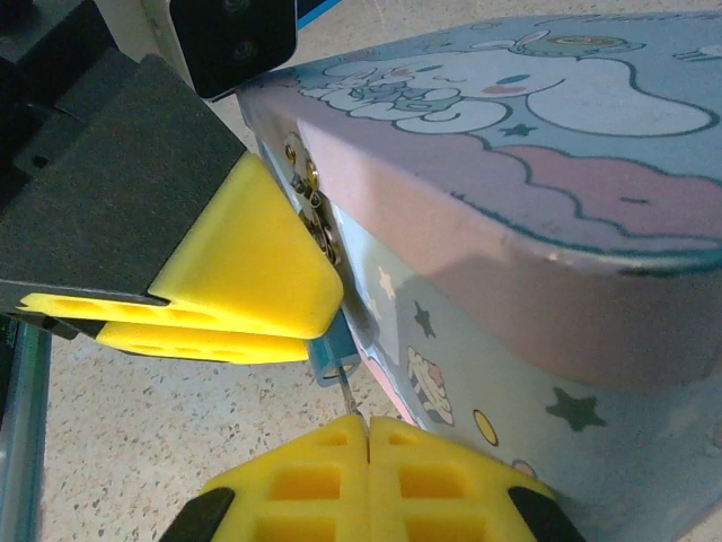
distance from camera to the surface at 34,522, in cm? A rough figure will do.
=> I'd estimate 22 cm.
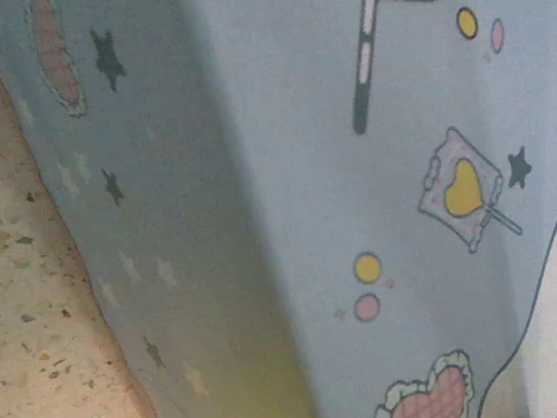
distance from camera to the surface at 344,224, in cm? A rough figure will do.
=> I'd estimate 6 cm.
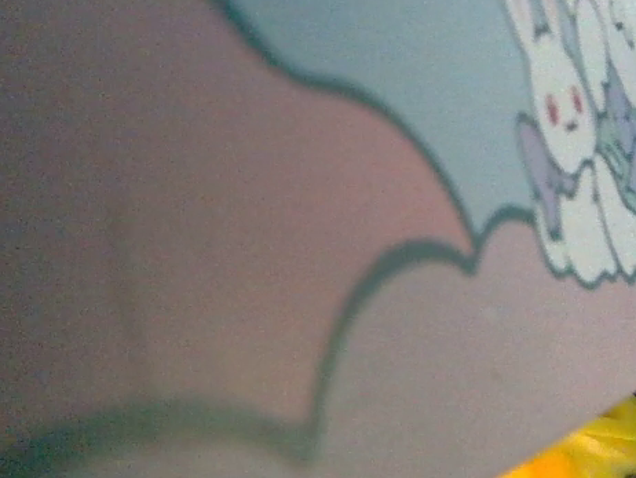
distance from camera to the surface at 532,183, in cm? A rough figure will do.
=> I'd estimate 7 cm.
